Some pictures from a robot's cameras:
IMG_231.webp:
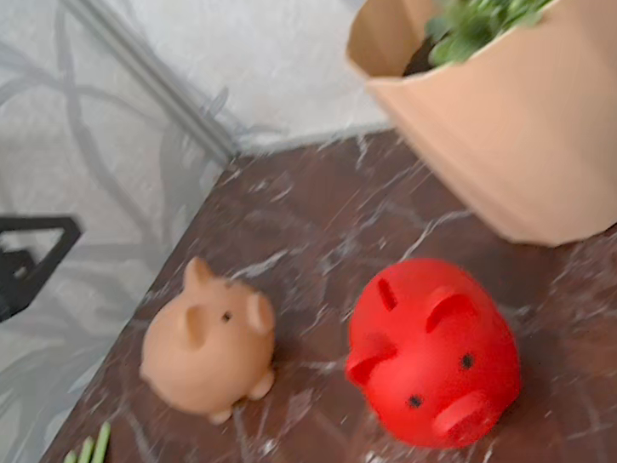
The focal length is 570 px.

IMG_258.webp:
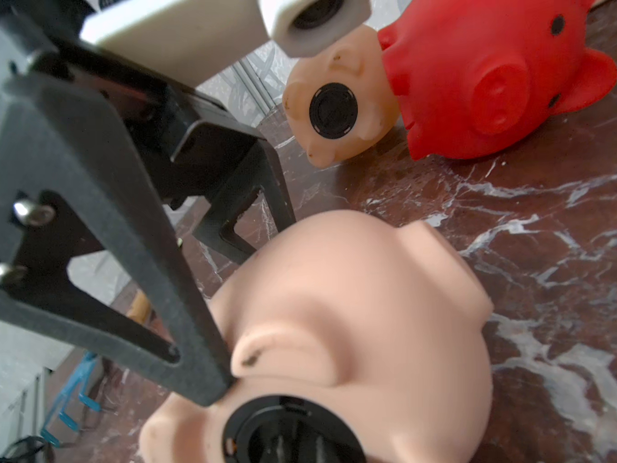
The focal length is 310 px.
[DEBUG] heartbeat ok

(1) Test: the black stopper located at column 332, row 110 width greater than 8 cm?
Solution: No
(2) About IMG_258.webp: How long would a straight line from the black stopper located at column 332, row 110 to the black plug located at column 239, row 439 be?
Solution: About 27.0 cm
